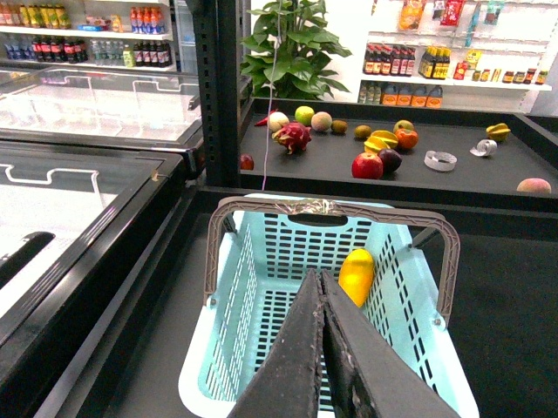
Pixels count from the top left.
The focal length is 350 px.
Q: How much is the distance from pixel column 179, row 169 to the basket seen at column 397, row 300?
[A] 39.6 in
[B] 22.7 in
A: [B]
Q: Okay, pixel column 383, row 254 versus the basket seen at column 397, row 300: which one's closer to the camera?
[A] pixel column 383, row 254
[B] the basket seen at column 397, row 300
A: [B]
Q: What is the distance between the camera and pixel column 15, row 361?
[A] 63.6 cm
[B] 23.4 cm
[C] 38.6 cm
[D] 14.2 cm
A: [C]
